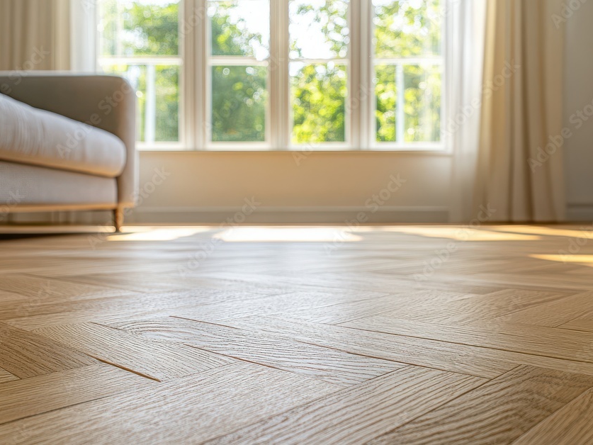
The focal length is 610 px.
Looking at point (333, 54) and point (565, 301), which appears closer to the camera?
point (565, 301)

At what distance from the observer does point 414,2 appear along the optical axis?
3481 mm

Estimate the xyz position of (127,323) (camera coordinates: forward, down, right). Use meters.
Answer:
(0.54, 0.09, -0.15)

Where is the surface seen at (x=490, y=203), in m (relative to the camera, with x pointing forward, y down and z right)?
(3.29, -0.10, 1.04)

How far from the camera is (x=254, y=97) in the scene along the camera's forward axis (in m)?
3.50

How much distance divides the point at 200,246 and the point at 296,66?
2.10 m

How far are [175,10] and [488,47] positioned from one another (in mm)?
1757

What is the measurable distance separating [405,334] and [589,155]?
3380 mm

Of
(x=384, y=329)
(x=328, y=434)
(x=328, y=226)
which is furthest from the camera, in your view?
(x=328, y=226)

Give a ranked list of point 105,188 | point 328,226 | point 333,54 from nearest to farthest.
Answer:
point 105,188 → point 328,226 → point 333,54

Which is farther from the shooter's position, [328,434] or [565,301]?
[565,301]

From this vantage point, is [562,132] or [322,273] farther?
[562,132]

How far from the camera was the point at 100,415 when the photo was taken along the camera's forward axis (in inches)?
11.8

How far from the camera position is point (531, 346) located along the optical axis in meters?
0.46

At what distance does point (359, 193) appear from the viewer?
11.3 ft

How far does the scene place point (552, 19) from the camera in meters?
3.30

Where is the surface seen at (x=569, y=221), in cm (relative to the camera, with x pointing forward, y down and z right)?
(338, -1, 151)

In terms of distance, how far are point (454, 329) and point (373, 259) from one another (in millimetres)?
714

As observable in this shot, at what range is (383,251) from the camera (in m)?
1.48

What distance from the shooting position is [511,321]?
562mm

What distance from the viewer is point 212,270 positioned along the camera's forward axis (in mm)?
1014

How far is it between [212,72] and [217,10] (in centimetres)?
35

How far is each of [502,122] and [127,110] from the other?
2.00 m
